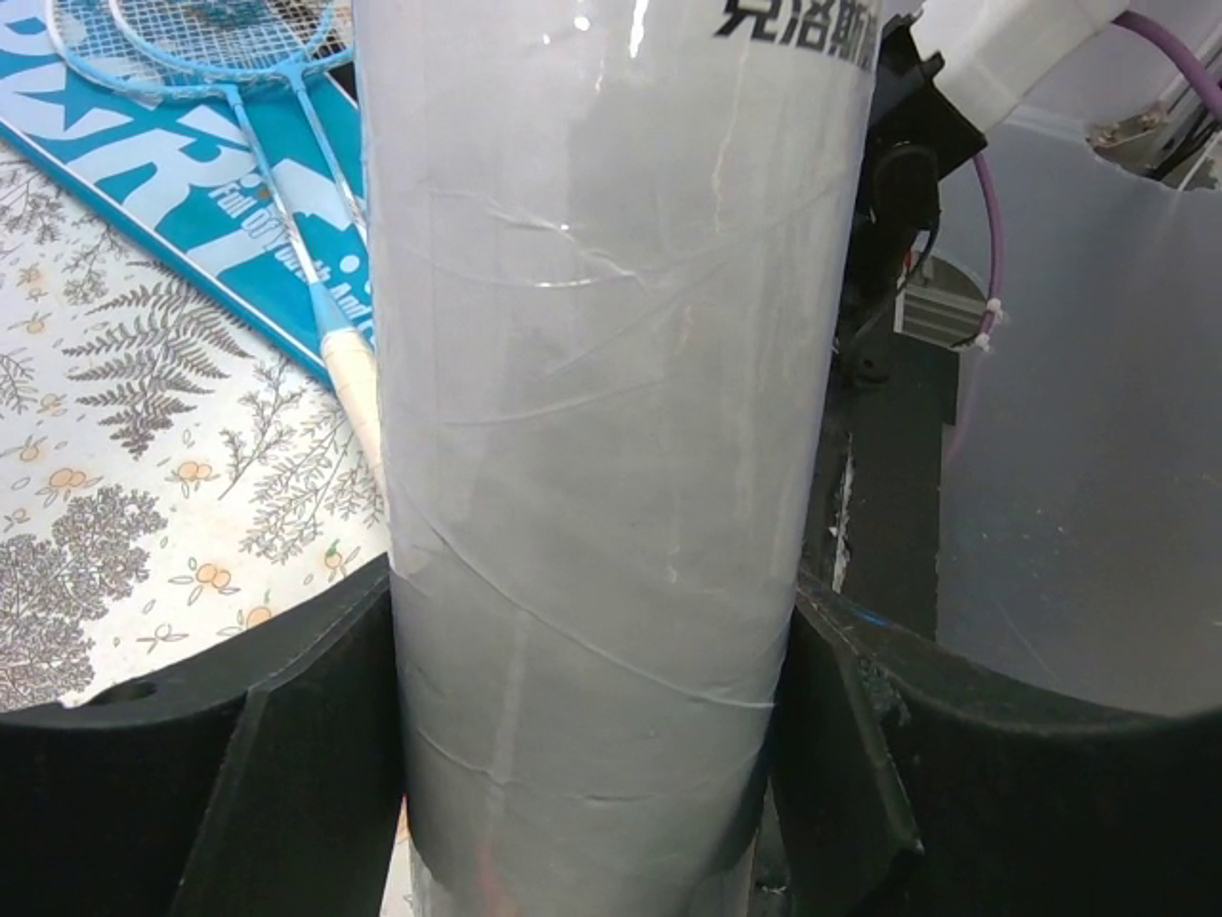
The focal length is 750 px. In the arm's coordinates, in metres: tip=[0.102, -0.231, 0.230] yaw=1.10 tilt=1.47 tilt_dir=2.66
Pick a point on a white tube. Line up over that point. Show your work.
White tube: pixel (613, 182)
Spot straight below the gripper: (589, 556)
Error right in the picture ≈ -0.009 m, after correcting for the viewing angle (in raw pixels, the point is right of the landing spot)
Error up in the picture ≈ -0.009 m, after correcting for the viewing angle (in raw pixels, the point is above the landing spot)
Picture right, in the arm's axes = (cos(yaw), sin(yaw)) = (cos(1.10), sin(1.10)) = (0.454, 0.891)
Picture up, in the arm's axes = (-sin(yaw), cos(yaw)) = (-0.891, 0.454)
Move = error right * picture right + error up * picture up = -0.009 * (0.454, 0.891) + (-0.009) * (-0.891, 0.454) = (0.004, -0.012) m
New position = tip + move = (0.102, -0.231) + (0.004, -0.012) = (0.106, -0.243) m
Length of the move = sqrt(0.004^2 + (-0.012)^2) = 0.013 m
Lined up to begin with (within 0.02 m)? 0.013 < 0.02, so yes
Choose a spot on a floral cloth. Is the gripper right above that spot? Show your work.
Floral cloth: pixel (188, 491)
Spot straight below the gripper: (589, 556)
Error right in the picture ≈ -0.181 m
Error up in the picture ≈ 0.129 m
Picture right, in the arm's axes = (cos(yaw), sin(yaw)) = (cos(1.10), sin(1.10)) = (0.454, 0.891)
Picture up, in the arm's axes = (-sin(yaw), cos(yaw)) = (-0.891, 0.454)
Move = error right * picture right + error up * picture up = -0.181 * (0.454, 0.891) + 0.129 * (-0.891, 0.454) = (-0.197, -0.103) m
New position = tip + move = (0.102, -0.231) + (-0.197, -0.103) = (-0.095, -0.334) m
Length of the move = sqrt((-0.197)^2 + (-0.103)^2) = 0.222 m
Lined up (within 0.02 m)? 0.222 >= 0.02, so no
